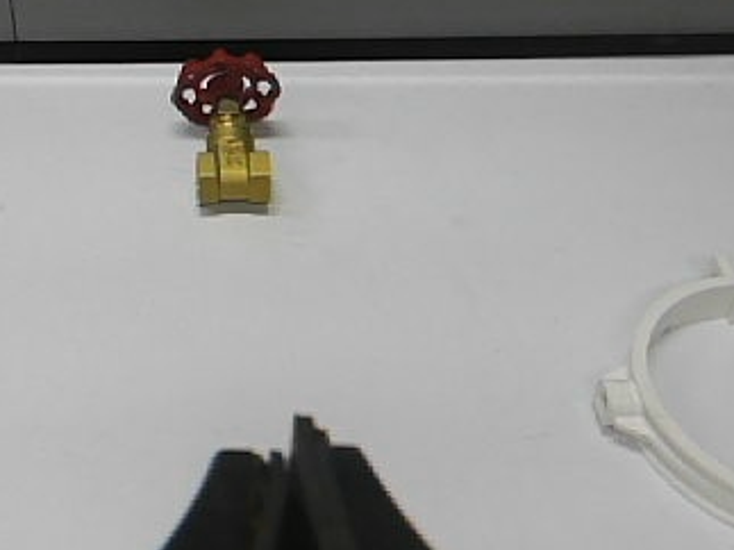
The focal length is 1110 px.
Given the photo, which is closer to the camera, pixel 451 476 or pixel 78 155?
pixel 451 476

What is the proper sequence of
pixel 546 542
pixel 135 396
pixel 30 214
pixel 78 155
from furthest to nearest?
pixel 78 155 > pixel 30 214 > pixel 135 396 > pixel 546 542

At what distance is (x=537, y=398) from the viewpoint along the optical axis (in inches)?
17.83

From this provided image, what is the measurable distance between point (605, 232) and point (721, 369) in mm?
88

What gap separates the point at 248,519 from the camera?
10.4 centimetres

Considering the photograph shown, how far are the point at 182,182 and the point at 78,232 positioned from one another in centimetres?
5.9

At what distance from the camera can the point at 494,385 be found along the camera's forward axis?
1.494 ft

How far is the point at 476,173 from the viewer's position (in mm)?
552

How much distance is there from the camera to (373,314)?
18.76 inches

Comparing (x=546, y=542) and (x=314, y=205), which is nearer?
(x=546, y=542)

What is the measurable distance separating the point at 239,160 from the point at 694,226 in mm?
216

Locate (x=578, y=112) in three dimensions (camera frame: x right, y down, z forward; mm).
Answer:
(111, -86, 597)

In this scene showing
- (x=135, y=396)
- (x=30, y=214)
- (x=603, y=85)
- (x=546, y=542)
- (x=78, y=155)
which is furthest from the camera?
(x=603, y=85)

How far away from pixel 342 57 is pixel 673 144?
0.18m

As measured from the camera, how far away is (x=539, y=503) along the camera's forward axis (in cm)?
41.6

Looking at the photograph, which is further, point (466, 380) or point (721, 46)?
point (721, 46)

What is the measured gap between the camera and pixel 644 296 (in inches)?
19.75

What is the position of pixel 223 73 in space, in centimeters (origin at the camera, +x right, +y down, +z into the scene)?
(-6.8, -9.6, 52.8)

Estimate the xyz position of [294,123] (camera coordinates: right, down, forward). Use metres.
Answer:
(-0.037, -0.078, 0.569)

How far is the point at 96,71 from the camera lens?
584 mm

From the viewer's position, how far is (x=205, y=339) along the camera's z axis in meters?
0.46

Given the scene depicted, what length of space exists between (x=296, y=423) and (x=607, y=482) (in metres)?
0.12

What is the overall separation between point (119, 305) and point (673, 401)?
0.755 feet
